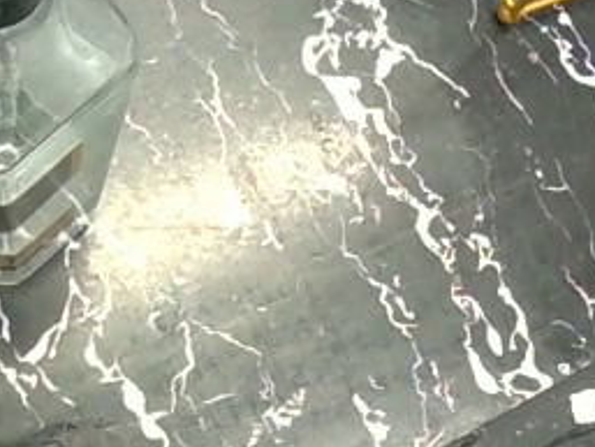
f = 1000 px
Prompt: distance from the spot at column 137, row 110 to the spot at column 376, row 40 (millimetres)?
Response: 129 millimetres

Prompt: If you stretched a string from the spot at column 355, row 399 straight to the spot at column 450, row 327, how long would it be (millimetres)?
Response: 63 millimetres

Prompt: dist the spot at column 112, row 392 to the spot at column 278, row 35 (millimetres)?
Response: 195 millimetres

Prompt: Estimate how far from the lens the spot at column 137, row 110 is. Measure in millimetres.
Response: 491 millimetres

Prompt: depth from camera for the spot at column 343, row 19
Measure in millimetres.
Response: 529 millimetres

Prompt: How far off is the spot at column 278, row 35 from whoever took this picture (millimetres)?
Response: 519 millimetres

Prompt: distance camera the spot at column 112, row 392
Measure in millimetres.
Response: 459 millimetres

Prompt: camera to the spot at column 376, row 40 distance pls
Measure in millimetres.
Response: 531 millimetres

